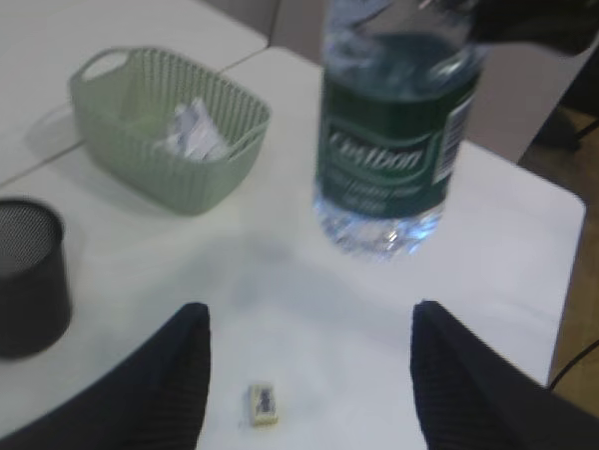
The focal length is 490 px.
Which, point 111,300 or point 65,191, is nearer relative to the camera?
point 111,300

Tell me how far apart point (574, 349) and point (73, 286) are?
4.825ft

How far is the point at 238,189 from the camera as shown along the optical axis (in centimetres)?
62.1

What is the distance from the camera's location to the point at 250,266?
54.0cm

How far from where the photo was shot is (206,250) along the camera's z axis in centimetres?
54.3

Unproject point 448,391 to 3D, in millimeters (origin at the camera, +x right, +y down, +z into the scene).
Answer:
(28, 32, 95)

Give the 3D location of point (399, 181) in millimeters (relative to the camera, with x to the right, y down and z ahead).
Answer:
(52, -22, 252)

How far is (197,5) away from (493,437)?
101.6 centimetres

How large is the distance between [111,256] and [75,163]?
0.501 feet

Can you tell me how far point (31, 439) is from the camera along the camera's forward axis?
0.222 feet

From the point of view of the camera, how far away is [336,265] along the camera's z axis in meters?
0.565

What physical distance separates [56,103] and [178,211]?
253mm

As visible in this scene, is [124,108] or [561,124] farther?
[561,124]

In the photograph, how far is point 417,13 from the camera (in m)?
0.208

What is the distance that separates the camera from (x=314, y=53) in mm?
2005

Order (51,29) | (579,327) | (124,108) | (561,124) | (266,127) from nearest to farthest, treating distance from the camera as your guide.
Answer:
(266,127) → (124,108) → (51,29) → (579,327) → (561,124)

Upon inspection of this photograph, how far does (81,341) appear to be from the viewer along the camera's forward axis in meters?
0.444

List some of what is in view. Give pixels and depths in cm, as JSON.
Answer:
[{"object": "eraser", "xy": [264, 405], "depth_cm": 42.8}]
